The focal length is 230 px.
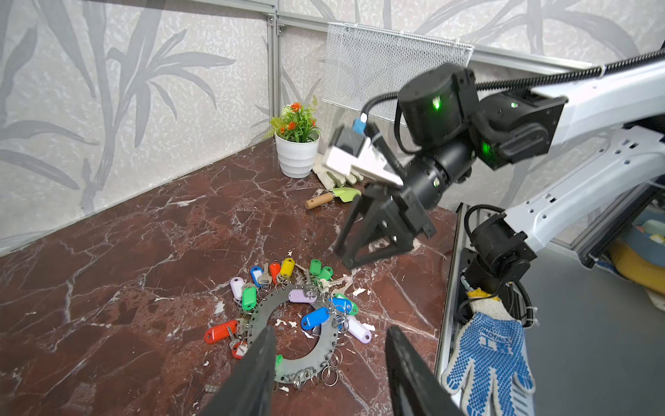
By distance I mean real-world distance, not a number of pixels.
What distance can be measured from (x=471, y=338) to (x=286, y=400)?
0.309 m

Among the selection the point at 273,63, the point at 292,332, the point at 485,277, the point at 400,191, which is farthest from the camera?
the point at 273,63

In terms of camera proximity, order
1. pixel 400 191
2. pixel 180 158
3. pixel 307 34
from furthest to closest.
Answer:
1. pixel 307 34
2. pixel 180 158
3. pixel 400 191

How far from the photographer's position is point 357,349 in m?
0.366

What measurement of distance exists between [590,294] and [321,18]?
3.067ft

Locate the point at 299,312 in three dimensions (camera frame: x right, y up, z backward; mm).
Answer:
(-55, -168, -401)

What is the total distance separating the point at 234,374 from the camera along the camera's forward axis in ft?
0.227

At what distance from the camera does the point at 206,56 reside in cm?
62.9

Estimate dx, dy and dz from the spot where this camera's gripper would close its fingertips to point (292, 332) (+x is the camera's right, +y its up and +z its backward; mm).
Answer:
(-61, -137, -280)

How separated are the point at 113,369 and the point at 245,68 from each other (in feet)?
2.467

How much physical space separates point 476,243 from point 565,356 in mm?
221

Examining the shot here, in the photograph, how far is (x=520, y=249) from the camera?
37.7cm

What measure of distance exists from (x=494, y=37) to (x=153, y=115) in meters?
0.823

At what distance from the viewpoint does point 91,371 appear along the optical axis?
0.987 ft

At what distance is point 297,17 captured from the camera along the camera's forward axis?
2.318 feet

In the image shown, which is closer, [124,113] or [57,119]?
[57,119]

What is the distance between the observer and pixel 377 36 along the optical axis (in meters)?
0.601

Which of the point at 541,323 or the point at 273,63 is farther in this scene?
the point at 273,63

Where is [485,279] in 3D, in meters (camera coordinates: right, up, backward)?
(0.286, -0.126, -0.433)

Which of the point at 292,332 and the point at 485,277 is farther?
the point at 485,277

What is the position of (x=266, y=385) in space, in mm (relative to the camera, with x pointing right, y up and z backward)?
(-23, -58, -82)

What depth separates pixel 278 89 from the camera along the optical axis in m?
0.861

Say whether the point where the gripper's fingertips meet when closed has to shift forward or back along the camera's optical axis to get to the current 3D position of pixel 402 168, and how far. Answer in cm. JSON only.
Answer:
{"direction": "forward", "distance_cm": 17.2}

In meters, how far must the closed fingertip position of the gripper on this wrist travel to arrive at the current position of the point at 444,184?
0.242

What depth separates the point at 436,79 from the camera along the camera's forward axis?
245mm

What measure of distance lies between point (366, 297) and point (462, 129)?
0.309 meters

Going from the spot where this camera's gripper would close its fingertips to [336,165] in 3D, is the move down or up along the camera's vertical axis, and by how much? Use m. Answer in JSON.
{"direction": "up", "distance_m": 0.092}
